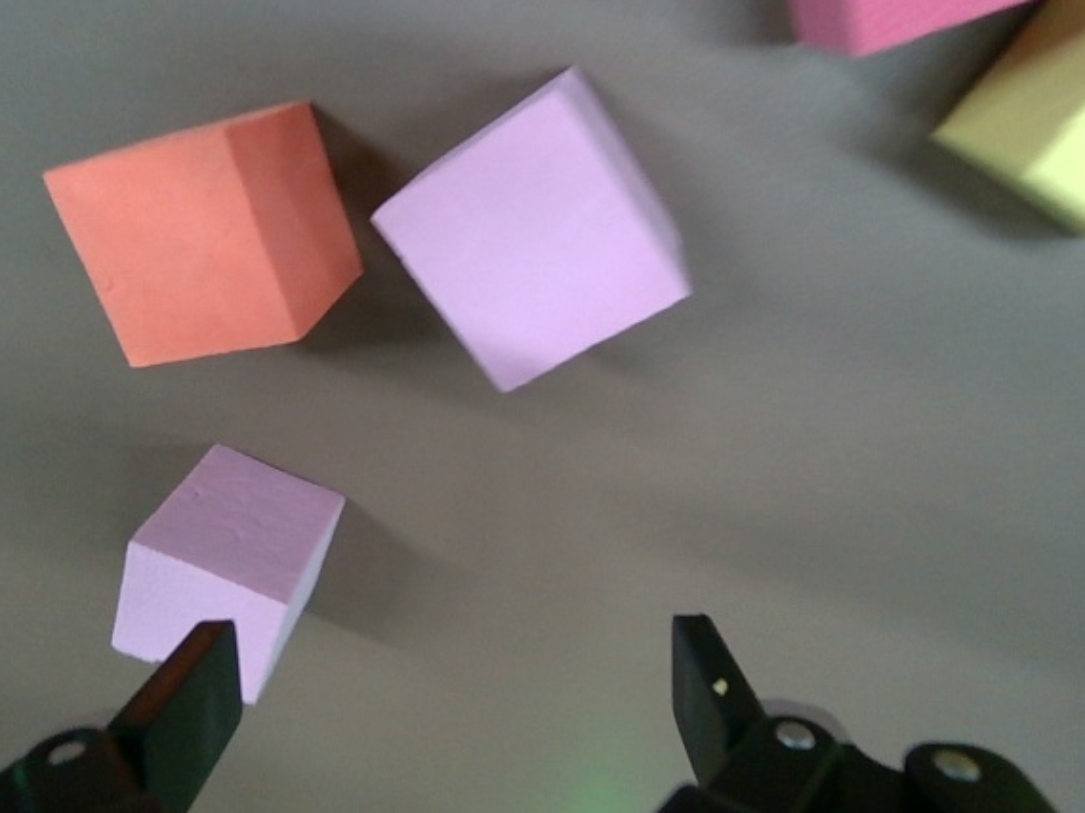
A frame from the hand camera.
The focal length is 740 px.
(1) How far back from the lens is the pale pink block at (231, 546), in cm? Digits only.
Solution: 27.0
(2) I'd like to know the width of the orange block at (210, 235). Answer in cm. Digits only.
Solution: 7.9
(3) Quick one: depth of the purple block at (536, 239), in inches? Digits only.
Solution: 7.3
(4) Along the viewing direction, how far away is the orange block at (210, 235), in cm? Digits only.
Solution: 20.2
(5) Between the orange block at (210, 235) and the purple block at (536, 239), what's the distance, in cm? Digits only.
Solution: 9.0
